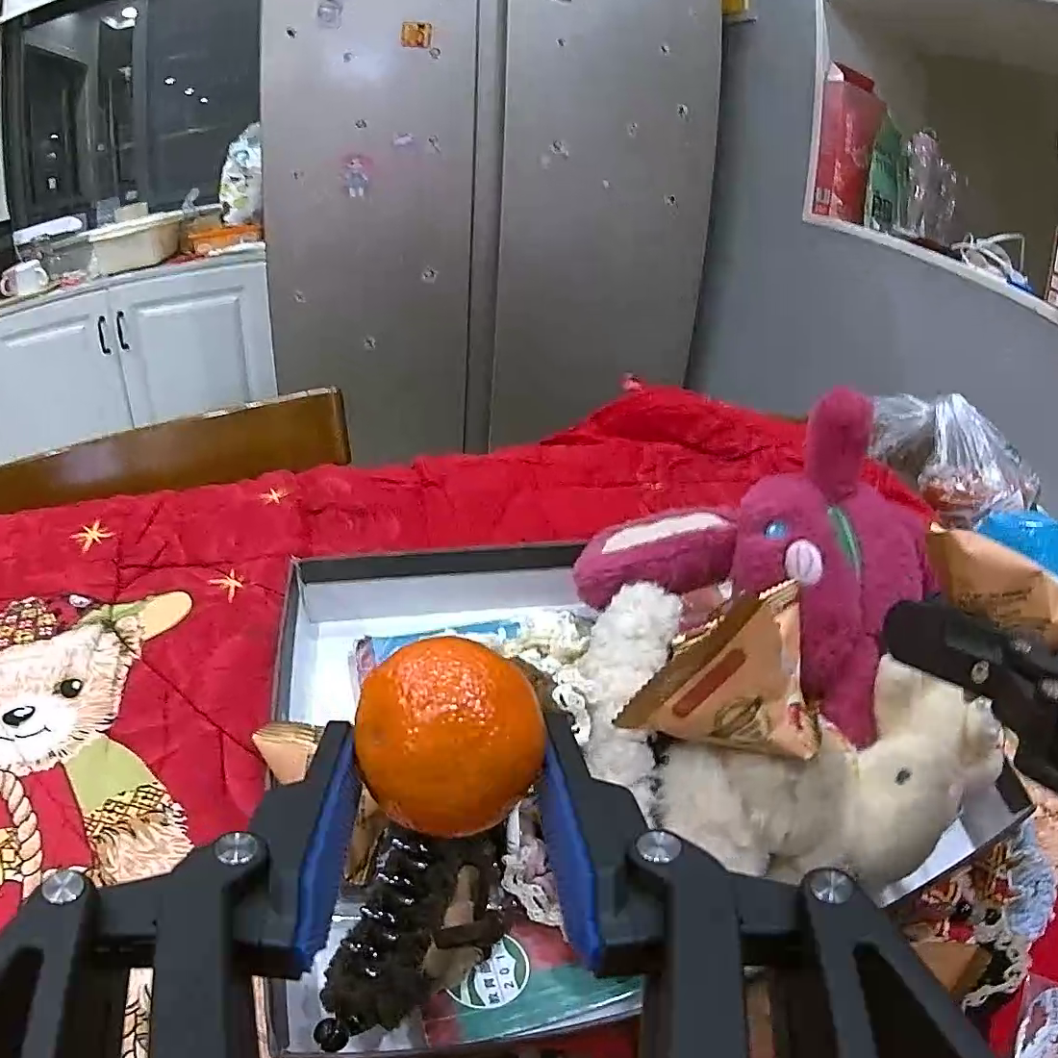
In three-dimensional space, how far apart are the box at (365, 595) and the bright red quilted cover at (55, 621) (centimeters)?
approx. 18.8 centimeters

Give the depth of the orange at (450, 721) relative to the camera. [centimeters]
approx. 10.0 centimeters

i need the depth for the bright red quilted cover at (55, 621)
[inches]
approx. 11.3 inches

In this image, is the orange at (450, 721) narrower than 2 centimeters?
no

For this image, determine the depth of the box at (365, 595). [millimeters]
approx. 281 millimeters

